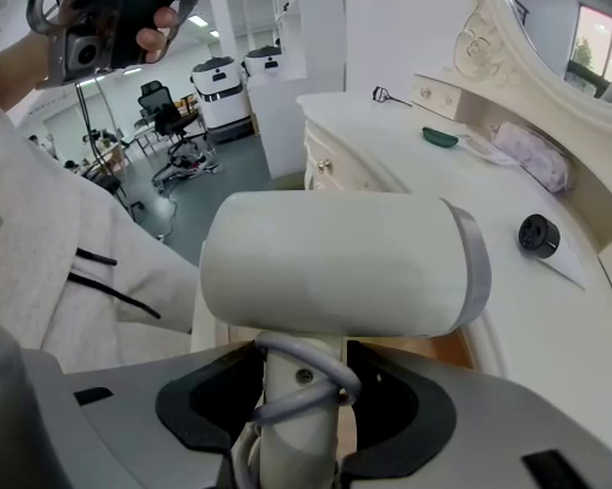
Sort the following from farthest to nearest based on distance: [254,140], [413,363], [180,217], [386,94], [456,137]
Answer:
[254,140], [180,217], [386,94], [456,137], [413,363]

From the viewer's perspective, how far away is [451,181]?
0.167 metres

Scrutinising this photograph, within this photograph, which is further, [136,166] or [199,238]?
[136,166]

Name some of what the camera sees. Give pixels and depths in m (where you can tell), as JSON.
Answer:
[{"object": "hair dryer", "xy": [332, 266], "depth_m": 0.065}, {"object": "looped cord", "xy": [303, 402]}]

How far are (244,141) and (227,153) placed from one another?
0.329 metres

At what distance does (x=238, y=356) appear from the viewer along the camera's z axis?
0.071m

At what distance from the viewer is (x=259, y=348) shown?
0.082 meters

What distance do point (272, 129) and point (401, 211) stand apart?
4.566ft

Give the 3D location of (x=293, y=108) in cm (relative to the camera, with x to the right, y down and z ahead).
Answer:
(-7.6, -89.7, 107.2)

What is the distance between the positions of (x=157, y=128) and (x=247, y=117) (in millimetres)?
1390

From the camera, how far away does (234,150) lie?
1.992 meters

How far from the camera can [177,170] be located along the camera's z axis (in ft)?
5.442

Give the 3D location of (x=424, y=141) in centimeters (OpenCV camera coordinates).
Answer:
(17.7, -15.4, 23.1)

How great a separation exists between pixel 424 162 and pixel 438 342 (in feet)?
0.742

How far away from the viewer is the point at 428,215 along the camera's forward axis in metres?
0.067

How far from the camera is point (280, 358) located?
7.5cm

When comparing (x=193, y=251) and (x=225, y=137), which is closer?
(x=193, y=251)

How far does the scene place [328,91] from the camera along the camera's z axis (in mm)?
983
